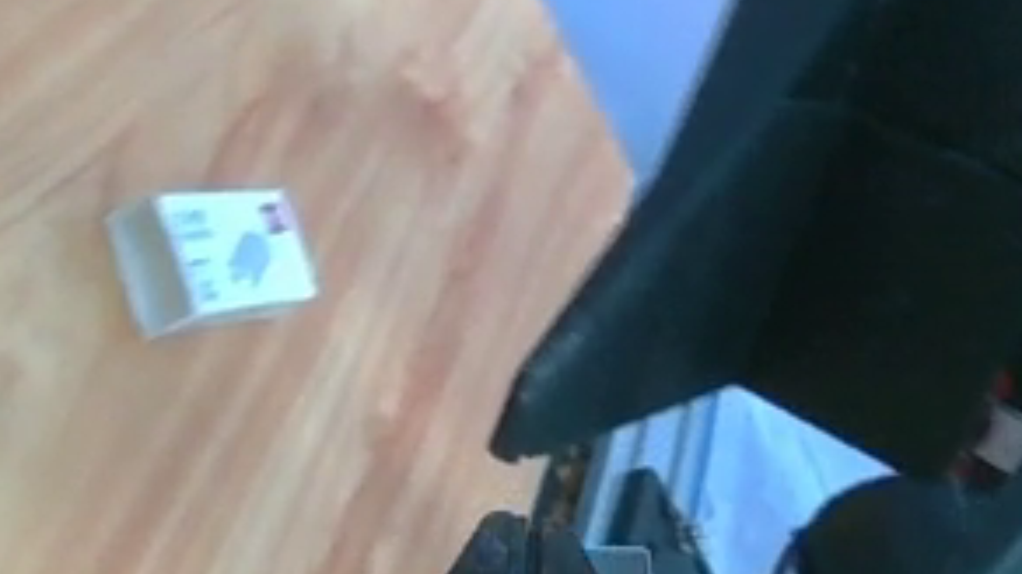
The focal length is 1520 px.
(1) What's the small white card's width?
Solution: The width across the small white card works out to 3.3 centimetres.
